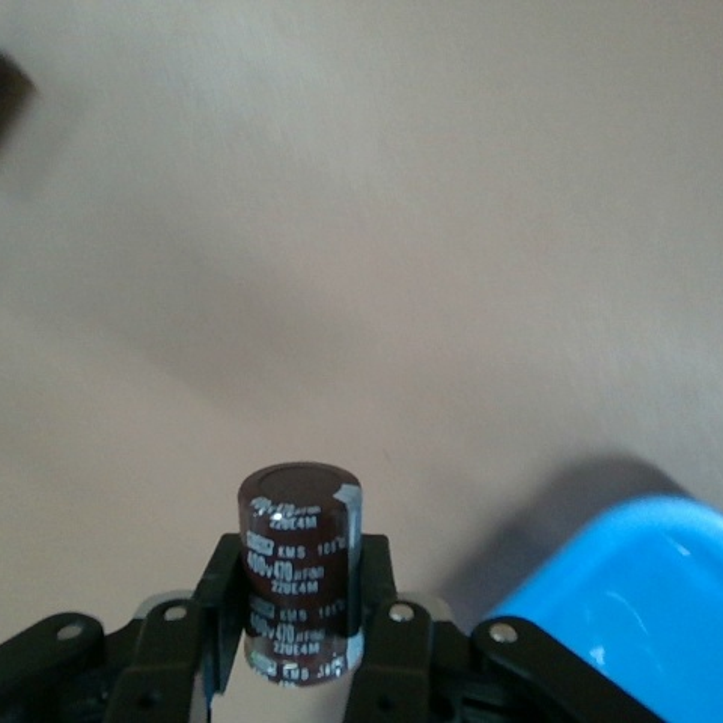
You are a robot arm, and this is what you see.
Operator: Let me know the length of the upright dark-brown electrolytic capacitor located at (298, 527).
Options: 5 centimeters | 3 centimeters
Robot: 5 centimeters
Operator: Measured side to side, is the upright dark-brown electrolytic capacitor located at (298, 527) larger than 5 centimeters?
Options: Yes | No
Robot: No
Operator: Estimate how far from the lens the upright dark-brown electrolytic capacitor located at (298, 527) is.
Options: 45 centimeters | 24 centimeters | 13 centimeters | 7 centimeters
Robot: 13 centimeters
